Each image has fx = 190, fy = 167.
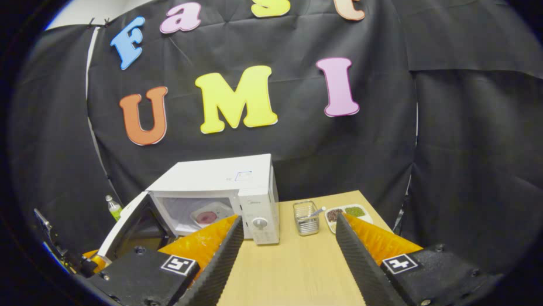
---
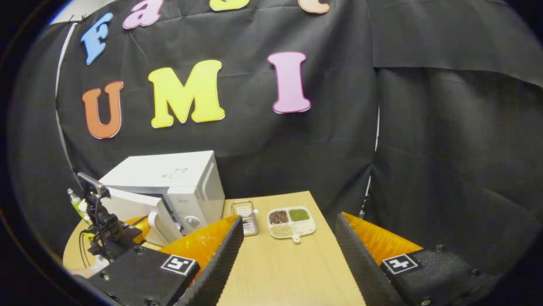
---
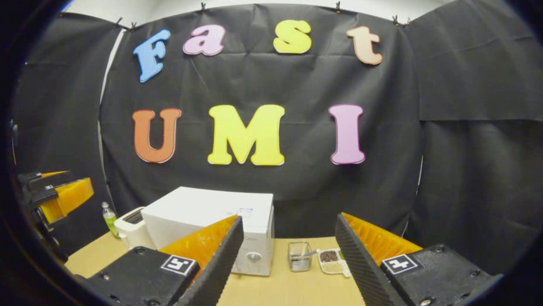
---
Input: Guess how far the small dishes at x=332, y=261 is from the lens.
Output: 543 mm
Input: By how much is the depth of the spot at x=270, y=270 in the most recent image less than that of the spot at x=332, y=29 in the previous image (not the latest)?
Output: 102 mm
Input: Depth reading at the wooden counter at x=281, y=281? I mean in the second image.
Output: 386 mm
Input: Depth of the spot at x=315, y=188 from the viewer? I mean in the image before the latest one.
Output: 932 mm
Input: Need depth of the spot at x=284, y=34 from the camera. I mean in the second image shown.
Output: 640 mm
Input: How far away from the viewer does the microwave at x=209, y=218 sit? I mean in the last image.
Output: 492 mm
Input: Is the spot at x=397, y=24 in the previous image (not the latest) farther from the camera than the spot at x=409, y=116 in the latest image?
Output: no
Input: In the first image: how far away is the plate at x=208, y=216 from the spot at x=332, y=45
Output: 950 mm
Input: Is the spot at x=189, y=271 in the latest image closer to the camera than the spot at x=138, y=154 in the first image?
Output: yes
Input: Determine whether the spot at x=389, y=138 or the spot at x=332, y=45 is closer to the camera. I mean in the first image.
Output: the spot at x=332, y=45
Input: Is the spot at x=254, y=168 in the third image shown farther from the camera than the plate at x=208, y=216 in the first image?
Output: yes
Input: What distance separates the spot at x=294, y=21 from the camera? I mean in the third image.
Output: 699 mm
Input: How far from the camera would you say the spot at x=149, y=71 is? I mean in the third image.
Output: 683 mm
